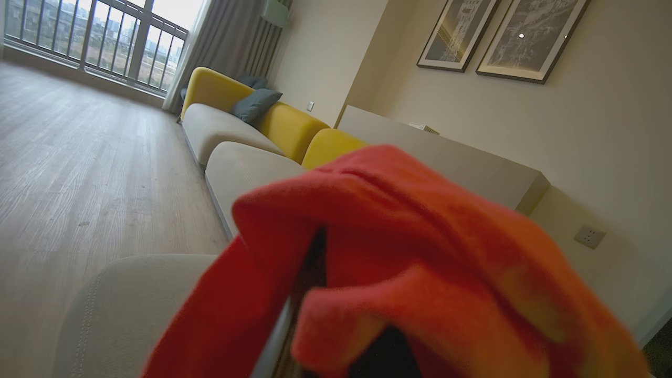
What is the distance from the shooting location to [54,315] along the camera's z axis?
60.4cm

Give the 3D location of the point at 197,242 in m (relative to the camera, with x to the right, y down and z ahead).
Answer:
(-0.586, 0.232, 1.095)

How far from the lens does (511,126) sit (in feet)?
4.547

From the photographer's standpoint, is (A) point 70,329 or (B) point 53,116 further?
(B) point 53,116

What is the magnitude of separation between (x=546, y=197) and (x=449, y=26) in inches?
52.69

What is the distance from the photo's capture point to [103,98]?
2.377 metres

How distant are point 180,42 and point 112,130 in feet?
5.838

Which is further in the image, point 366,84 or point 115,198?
point 366,84

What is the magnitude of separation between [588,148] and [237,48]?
3310 millimetres

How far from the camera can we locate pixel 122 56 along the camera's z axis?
276.4cm

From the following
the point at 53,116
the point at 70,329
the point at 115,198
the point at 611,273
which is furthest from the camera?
the point at 53,116

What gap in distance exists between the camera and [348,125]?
1905mm

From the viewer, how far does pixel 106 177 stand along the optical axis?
1.253 meters

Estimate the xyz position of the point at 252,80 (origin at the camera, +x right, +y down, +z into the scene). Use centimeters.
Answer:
(-96.5, -125.5, 300.4)

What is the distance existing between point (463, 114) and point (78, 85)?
3.477 m

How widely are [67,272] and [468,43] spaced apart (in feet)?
7.362

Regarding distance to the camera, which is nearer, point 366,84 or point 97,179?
point 97,179

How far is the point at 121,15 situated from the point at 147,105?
0.946m

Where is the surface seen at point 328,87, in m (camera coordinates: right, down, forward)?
(-0.054, -0.875, 2.256)

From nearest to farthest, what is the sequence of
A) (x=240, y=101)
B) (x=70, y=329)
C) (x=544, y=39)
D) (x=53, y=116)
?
(x=70, y=329) < (x=544, y=39) < (x=53, y=116) < (x=240, y=101)

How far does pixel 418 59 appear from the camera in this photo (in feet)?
6.349

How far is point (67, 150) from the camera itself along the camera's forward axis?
1312mm

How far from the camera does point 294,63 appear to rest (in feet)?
9.252
